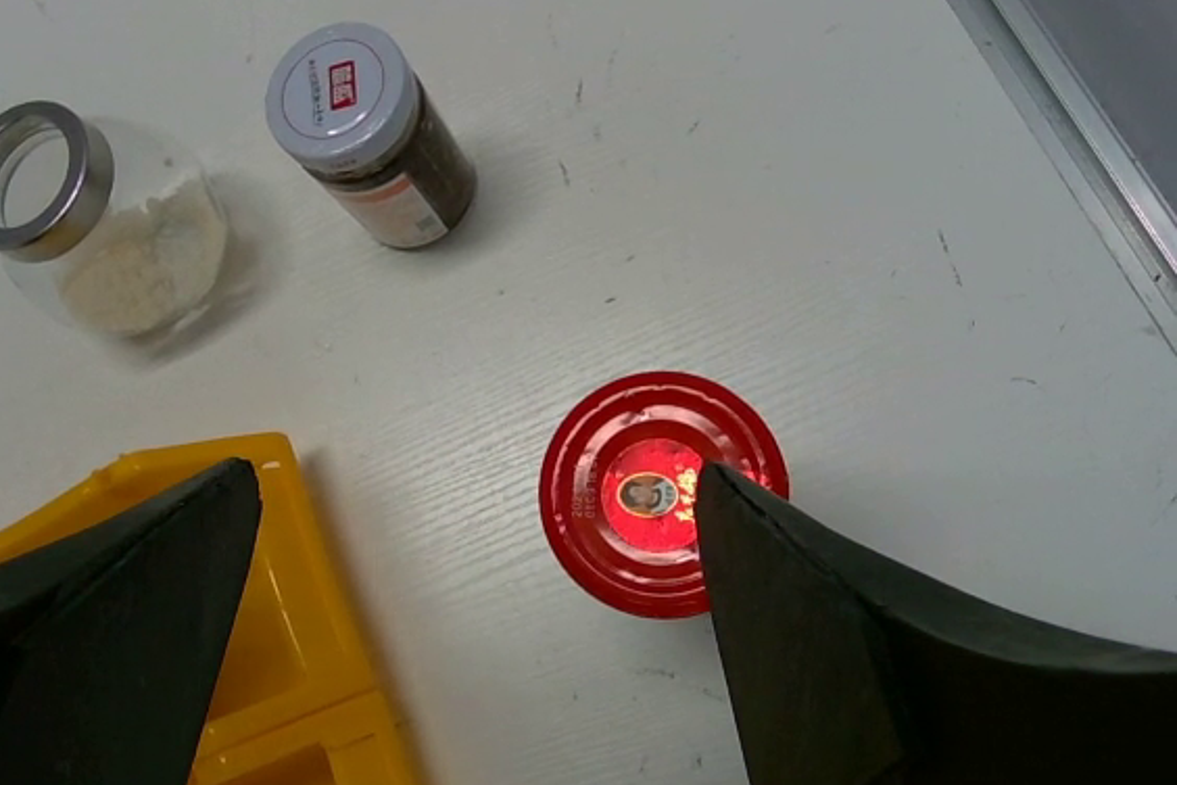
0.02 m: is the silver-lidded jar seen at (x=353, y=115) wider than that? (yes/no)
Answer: yes
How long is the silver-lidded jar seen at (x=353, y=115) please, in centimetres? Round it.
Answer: Somewhere around 10 cm.
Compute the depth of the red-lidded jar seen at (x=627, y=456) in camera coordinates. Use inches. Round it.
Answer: 9 in, roughly.
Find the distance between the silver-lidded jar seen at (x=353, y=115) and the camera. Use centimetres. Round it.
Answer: About 32 cm.
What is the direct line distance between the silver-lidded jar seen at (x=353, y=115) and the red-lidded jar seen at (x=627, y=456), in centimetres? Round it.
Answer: Around 18 cm, point to point.
